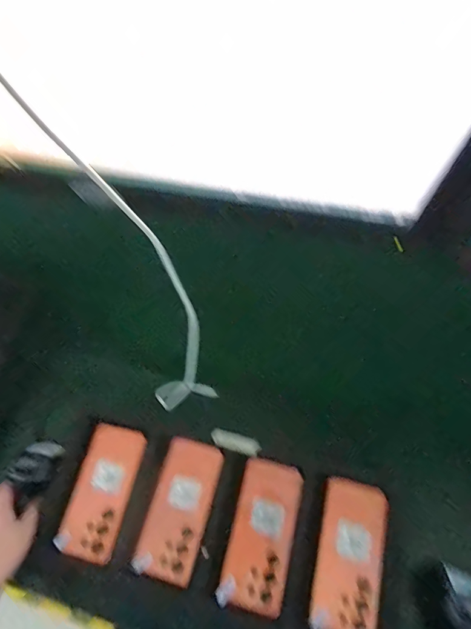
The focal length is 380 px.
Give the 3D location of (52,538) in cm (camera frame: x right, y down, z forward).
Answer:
(-25.2, 30.9, 52.3)

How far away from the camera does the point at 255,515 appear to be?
0.524 metres

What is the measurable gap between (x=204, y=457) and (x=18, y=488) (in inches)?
10.67

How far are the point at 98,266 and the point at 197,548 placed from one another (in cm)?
49.8

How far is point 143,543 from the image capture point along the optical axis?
20.39 inches

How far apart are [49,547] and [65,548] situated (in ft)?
0.070

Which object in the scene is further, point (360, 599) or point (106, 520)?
point (106, 520)

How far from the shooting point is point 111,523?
0.539 m

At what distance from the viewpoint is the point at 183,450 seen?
55.7 cm

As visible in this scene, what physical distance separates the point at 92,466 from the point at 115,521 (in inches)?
3.23

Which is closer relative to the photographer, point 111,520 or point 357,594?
point 357,594

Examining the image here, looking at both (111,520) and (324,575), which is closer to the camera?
(324,575)

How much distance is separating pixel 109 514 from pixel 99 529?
0.070ft

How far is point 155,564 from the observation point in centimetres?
50.6

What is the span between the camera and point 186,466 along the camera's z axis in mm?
549

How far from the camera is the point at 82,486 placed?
55.0 cm

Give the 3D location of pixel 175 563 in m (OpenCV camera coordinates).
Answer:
(-0.080, 0.329, 0.501)

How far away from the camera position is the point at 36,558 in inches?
20.07

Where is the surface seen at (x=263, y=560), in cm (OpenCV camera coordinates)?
(3.6, 32.4, 49.9)

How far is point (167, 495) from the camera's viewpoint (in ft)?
1.756

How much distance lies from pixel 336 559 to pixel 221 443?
8.29 inches
